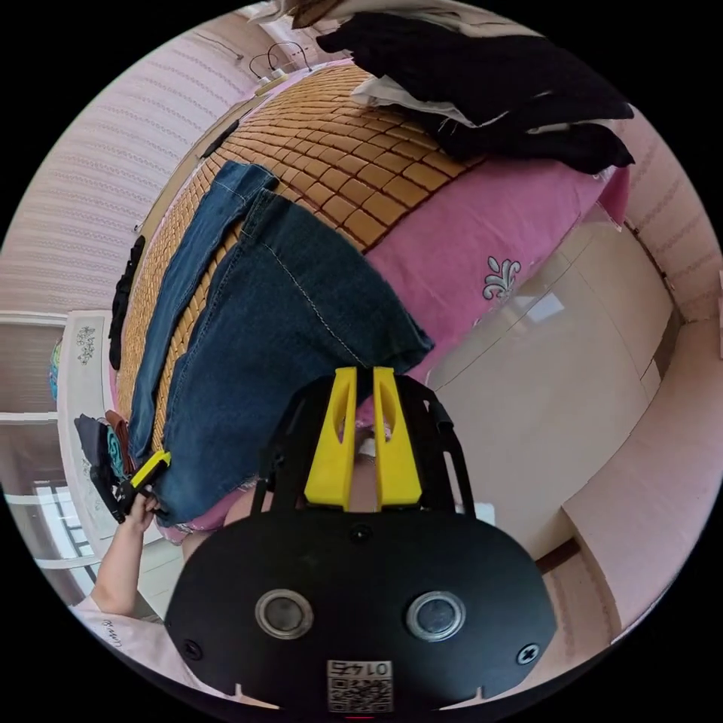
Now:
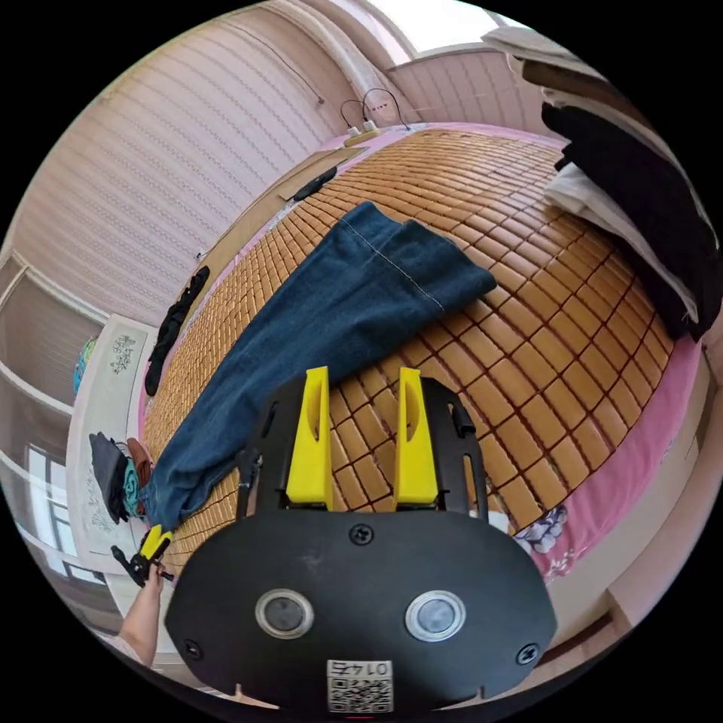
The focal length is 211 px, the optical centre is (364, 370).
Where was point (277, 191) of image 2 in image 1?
[196, 149]
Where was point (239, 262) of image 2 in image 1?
[164, 223]
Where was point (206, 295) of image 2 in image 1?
[143, 260]
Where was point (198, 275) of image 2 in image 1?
[136, 245]
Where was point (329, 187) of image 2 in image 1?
[228, 141]
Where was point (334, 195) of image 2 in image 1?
[228, 148]
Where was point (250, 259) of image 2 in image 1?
[171, 218]
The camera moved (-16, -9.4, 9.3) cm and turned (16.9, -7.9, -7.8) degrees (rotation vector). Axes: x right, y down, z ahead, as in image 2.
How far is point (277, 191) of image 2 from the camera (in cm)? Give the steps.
Match in image 1: (196, 149)
Lens distortion: too large to triangulate
Depth ≈ 76.8 cm
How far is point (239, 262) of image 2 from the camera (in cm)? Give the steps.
Match in image 1: (164, 223)
Lens distortion: too large to triangulate
Depth ≈ 56.5 cm
